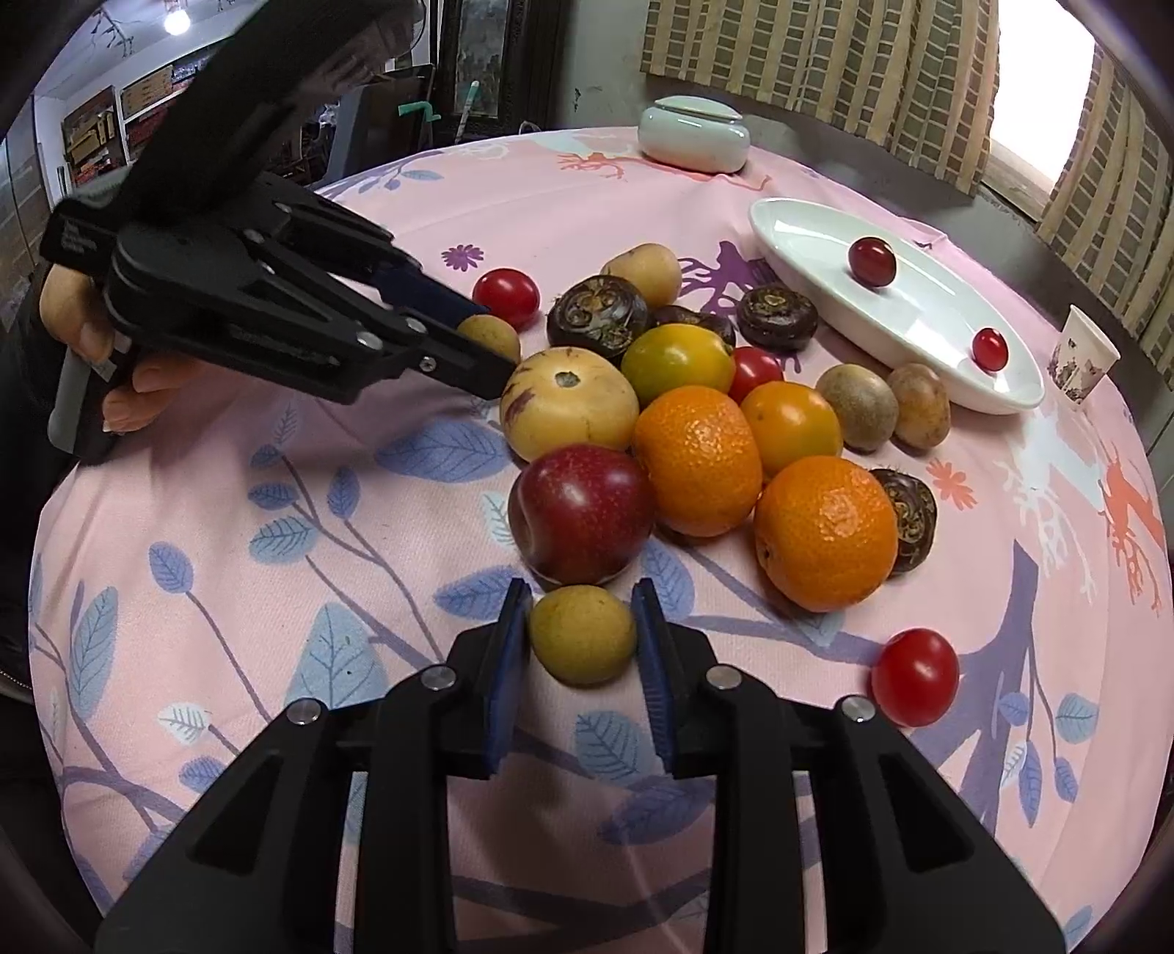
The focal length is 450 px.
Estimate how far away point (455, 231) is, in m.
0.267
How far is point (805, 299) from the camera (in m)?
0.200
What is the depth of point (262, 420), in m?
0.157
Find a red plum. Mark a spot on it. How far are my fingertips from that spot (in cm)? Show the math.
Where the fingertips would meet: at (584, 604), depth ≈ 12.9 cm
Red plum: at (580, 512), depth ≈ 10.8 cm
Ahead = object depth - fingertip depth = 10.8 - 12.9 = -2.1 cm
Right of the fingertips ≈ -0.1 cm
Down from the fingertips ≈ -2.9 cm
Straight-line distance = √(ahead² + right² + down²) = √((-2.1)² + (-0.1)² + (-2.9)²) = 3.6 cm
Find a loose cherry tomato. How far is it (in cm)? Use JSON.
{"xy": [915, 676], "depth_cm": 9.4}
